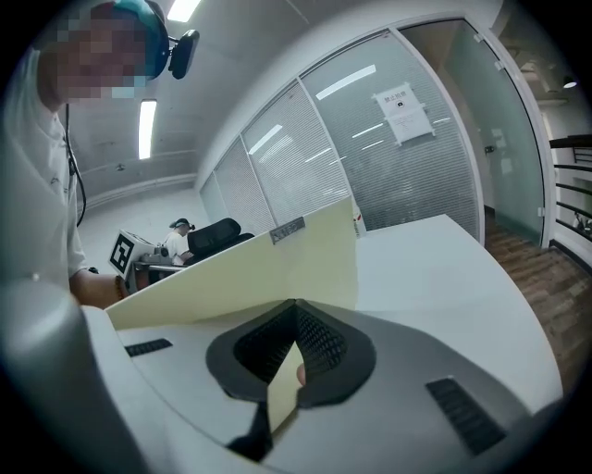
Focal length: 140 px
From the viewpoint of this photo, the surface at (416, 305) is 0.227 m away.
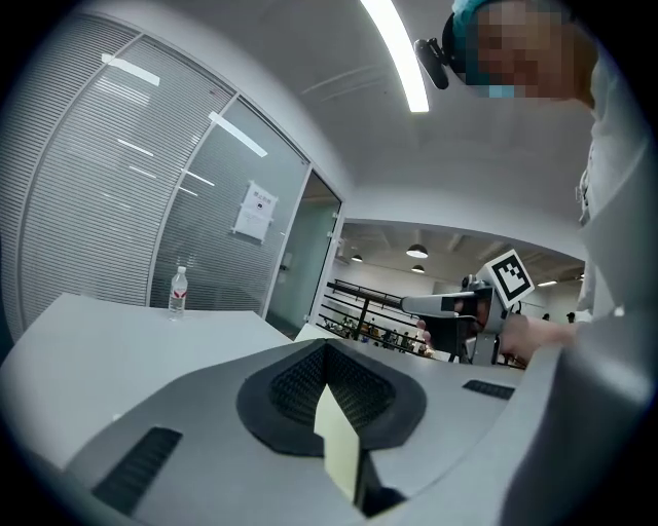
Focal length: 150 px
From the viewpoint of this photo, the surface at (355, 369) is 0.073 m away.
